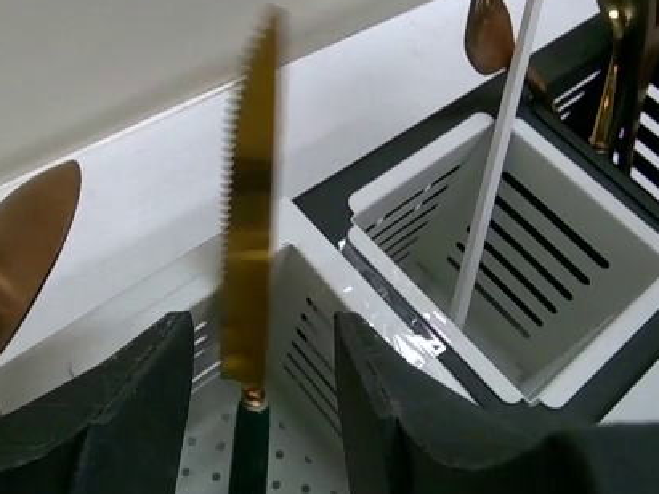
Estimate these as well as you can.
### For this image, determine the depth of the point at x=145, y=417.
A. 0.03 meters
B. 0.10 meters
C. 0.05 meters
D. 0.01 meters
B

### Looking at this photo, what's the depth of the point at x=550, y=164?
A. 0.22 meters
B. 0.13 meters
A

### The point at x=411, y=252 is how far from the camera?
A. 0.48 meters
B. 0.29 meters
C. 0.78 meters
B

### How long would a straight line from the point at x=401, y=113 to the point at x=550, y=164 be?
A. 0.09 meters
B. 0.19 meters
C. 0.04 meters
B

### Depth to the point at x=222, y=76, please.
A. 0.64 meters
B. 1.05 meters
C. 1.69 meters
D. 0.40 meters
D

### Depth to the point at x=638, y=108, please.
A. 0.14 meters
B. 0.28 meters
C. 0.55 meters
B

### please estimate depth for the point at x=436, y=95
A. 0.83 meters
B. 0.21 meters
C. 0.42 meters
C

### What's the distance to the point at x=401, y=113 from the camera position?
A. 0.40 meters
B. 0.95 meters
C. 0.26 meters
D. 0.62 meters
A

